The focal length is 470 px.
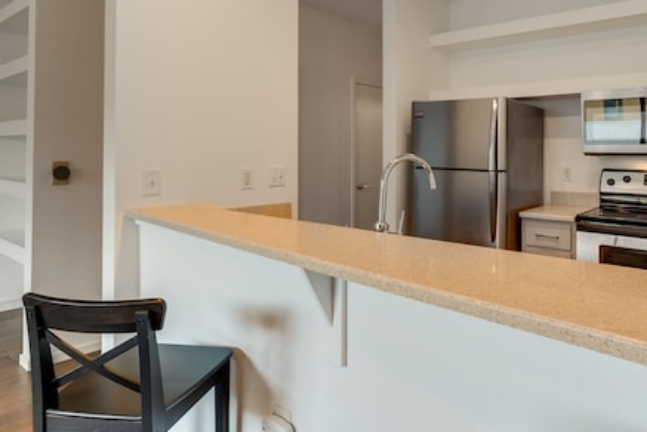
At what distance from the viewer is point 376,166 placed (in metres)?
4.94

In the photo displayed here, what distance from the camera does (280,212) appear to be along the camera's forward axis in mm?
2671

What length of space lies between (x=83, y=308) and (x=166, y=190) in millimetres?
1059

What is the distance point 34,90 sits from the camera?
3046 mm

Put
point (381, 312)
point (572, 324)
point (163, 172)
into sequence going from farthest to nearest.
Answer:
point (163, 172), point (381, 312), point (572, 324)

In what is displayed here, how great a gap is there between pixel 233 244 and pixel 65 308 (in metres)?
0.44

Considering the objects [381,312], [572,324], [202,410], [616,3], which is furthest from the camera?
[616,3]

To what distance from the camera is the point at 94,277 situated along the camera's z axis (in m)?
3.37

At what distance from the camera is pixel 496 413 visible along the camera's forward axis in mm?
972

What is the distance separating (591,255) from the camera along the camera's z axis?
264cm

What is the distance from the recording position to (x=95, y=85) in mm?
3285

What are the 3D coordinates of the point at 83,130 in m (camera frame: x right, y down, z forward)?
(-1.56, -0.57, 3.27)

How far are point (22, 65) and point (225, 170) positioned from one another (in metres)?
1.90

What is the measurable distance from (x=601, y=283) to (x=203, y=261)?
4.56 ft

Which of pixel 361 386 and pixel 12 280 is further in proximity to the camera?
pixel 12 280

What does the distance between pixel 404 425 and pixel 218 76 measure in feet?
6.12

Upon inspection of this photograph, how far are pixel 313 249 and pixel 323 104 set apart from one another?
3.31 meters

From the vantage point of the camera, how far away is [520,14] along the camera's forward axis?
3407mm

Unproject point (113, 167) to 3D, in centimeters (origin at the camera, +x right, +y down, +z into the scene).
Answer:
(-88, -21, 209)

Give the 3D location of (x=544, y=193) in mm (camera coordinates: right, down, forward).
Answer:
(1697, -176, 3406)

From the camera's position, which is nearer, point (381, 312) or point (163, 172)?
point (381, 312)

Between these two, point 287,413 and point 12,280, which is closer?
point 287,413

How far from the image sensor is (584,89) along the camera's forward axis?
9.26ft
